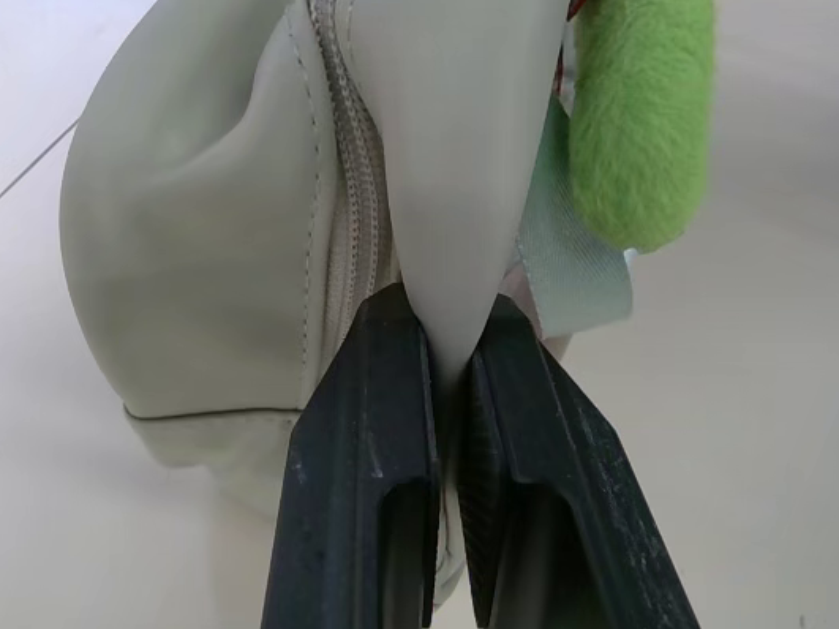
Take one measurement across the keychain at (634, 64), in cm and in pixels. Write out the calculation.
True size: about 2.2 cm
Edge pixels: (579, 64), (713, 64)
Size in the image = 713 - 579 = 134 px
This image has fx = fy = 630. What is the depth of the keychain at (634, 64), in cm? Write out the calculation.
Distance from the camera = focal length * true size / size in the image = 630 * 2.2 / 134 = 10.3 cm
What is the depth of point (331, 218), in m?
0.10
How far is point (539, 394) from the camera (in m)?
0.07
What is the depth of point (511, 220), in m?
0.07
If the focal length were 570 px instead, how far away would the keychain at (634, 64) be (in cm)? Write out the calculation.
Distance from the camera = focal length * true size / size in the image = 570 * 2.2 / 134 = 9.4 cm
